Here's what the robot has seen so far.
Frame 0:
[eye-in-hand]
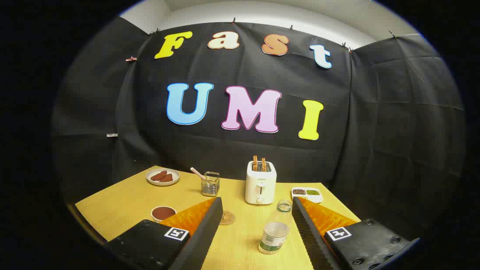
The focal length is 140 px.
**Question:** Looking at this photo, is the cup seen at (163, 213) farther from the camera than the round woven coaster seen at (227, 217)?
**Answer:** No

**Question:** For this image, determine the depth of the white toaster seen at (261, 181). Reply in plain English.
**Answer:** Its depth is about 510 millimeters.

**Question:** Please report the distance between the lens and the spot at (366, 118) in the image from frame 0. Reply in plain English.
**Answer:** The spot at (366, 118) in the image from frame 0 sits about 721 millimeters away.

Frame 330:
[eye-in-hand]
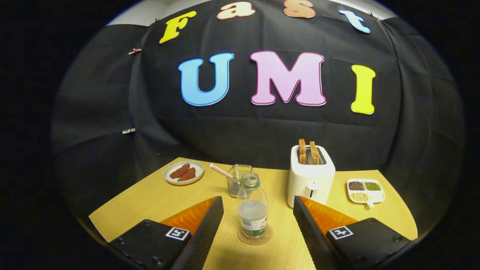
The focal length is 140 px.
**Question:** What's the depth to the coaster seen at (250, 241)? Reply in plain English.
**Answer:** 257 millimeters.

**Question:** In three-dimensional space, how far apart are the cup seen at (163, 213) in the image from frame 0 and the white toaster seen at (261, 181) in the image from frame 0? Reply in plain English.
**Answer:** 367 millimeters

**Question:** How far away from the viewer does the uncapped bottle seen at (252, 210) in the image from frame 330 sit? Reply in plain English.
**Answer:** About 213 millimeters.

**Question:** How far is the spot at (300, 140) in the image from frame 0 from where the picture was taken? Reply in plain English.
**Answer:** Somewhere near 860 millimeters.

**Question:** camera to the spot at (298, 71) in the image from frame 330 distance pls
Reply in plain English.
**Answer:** The spot at (298, 71) in the image from frame 330 sits about 561 millimeters away.

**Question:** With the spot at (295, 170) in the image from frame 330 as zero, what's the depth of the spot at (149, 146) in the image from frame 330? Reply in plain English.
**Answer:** About 586 millimeters further away.

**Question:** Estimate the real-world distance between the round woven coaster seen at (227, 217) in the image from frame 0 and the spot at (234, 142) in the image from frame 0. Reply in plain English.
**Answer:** Best guess: 526 millimeters.

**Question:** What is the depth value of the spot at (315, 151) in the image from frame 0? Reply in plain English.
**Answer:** It's roughly 860 millimeters from the lens.

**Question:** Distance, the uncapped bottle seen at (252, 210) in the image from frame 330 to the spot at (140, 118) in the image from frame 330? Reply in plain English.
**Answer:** approx 1044 millimeters

